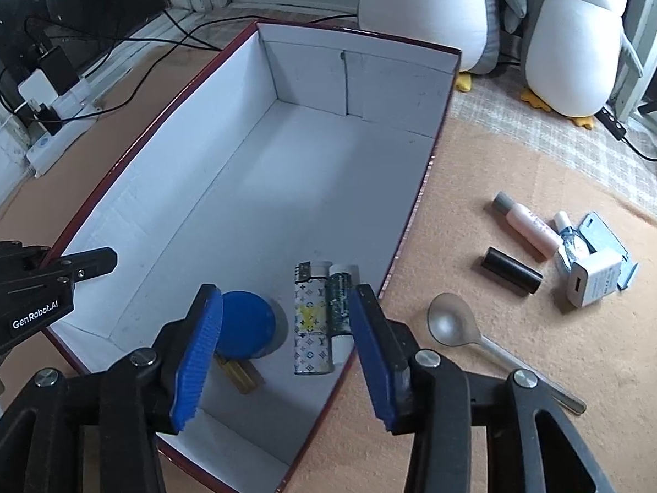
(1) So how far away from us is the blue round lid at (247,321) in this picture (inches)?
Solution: The blue round lid at (247,321) sits about 9 in away.
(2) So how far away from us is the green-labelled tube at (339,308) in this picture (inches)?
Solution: The green-labelled tube at (339,308) sits about 9 in away.
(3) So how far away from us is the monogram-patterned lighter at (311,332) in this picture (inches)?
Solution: The monogram-patterned lighter at (311,332) sits about 9 in away.
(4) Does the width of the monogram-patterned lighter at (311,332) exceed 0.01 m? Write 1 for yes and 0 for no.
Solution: 1
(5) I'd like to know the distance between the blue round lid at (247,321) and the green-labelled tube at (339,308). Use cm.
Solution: 6 cm
